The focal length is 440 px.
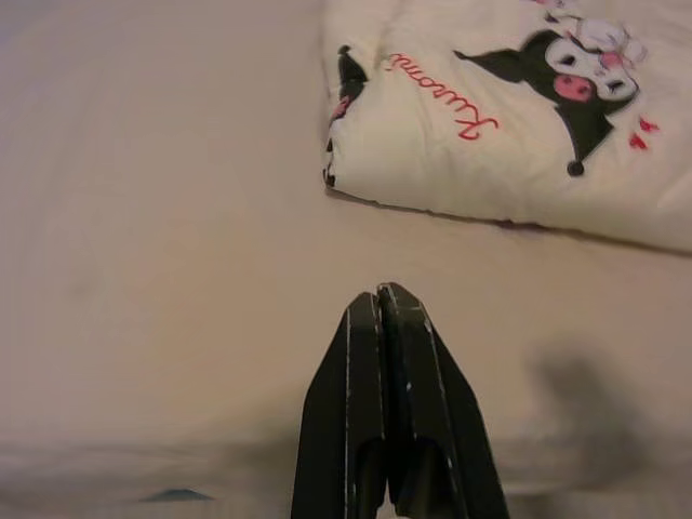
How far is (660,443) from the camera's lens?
38.5cm

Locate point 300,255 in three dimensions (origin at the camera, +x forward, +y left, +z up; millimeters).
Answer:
(452, 50, 4)

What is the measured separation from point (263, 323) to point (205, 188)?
0.178m

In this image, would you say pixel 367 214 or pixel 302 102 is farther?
pixel 302 102

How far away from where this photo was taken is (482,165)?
1.394ft

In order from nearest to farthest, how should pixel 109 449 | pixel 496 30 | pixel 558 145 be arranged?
pixel 109 449 < pixel 558 145 < pixel 496 30

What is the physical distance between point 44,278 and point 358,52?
44.1cm

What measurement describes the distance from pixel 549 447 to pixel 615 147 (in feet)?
0.973

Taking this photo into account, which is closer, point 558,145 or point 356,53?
point 558,145

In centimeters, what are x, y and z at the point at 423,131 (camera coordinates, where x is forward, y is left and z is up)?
(43.5, -7.2, 12.6)

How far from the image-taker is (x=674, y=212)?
1.427 ft

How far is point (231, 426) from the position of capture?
0.364 metres

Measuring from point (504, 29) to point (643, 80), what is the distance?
0.549ft

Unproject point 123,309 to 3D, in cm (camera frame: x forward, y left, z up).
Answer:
(40.4, 20.6, -4.5)

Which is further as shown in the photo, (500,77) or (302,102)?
(302,102)

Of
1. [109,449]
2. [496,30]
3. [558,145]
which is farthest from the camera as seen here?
[496,30]

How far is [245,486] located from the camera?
35.1 centimetres

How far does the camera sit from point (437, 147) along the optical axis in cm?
42.9

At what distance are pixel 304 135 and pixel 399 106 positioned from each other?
14.4 centimetres

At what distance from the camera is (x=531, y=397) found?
0.400 m

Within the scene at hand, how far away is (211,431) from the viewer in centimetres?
36.0

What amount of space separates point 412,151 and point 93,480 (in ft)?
1.270

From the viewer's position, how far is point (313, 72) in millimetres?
630
